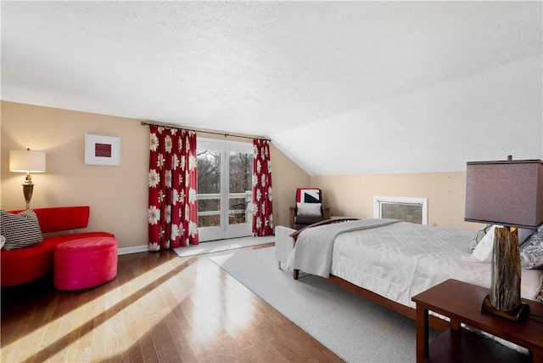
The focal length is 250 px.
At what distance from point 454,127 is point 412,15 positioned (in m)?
2.07

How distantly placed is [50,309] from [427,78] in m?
4.22

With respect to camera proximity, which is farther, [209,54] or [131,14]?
[209,54]

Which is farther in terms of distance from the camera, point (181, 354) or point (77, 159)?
point (77, 159)

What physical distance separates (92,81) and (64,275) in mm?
2063

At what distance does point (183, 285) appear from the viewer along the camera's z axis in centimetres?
283

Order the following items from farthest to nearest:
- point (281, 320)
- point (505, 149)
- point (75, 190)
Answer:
point (75, 190)
point (505, 149)
point (281, 320)

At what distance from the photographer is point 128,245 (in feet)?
13.4

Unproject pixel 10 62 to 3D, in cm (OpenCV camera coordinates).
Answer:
(-236, -108, 229)

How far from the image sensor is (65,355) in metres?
1.68

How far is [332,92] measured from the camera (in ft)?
9.82

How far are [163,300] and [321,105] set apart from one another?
9.80 ft

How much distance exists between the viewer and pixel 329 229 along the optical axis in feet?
8.89

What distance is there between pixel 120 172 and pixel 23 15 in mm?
2663

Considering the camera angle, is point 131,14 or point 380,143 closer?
point 131,14

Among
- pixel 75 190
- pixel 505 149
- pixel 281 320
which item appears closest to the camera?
pixel 281 320

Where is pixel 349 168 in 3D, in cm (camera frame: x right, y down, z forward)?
(161, -26, 520)

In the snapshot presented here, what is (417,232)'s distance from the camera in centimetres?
262

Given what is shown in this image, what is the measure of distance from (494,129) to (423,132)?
28.8 inches

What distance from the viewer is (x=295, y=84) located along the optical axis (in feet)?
9.13

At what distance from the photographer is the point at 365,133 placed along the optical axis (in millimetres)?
4012

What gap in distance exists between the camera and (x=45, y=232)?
327 cm

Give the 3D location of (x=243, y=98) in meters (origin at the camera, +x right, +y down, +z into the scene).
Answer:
(-0.35, -1.05, 3.20)
